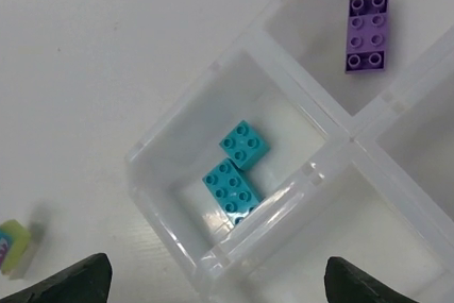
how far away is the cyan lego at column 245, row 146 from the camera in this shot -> 36.7 centimeters
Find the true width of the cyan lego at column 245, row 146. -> 3.5 centimeters
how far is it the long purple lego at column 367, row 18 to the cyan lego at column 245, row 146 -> 14.2 centimeters
